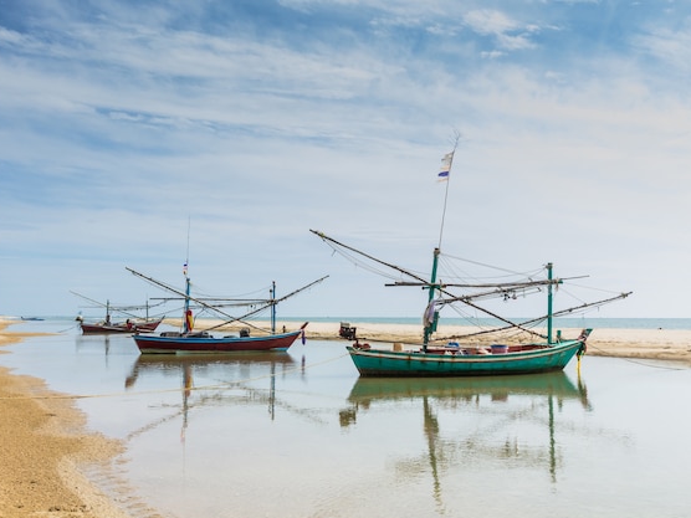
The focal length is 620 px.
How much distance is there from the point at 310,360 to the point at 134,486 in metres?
32.6

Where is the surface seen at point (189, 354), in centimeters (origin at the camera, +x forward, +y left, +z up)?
(4822, 1220, -751)

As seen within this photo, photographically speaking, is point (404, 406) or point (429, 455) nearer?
point (429, 455)

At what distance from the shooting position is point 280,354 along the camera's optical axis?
5076 centimetres

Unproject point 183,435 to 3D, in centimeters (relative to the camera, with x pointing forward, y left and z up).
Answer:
(1741, 458, -499)

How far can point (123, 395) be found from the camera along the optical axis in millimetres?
25307

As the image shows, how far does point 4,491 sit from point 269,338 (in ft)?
130

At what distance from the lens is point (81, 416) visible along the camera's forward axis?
19.9 metres

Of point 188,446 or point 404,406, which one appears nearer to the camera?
point 188,446

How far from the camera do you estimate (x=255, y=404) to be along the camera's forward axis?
23730 millimetres

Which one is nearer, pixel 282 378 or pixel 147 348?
pixel 282 378

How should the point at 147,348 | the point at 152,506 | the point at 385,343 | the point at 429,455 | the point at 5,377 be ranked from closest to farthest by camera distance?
the point at 152,506 → the point at 429,455 → the point at 5,377 → the point at 147,348 → the point at 385,343

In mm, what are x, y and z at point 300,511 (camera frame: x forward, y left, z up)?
(11154, 821, -4577)

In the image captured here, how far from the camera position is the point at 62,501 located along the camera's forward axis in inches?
425

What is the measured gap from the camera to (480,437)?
58.4 ft

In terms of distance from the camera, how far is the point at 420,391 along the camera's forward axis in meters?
27.7

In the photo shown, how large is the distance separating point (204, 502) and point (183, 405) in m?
12.0

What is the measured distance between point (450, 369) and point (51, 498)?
938 inches

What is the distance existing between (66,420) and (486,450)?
41.4 ft

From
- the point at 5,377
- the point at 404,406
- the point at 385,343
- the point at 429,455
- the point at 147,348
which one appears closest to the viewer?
the point at 429,455

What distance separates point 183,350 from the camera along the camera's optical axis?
4801 cm

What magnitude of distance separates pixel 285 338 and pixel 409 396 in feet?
85.5

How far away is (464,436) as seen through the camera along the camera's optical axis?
1802cm
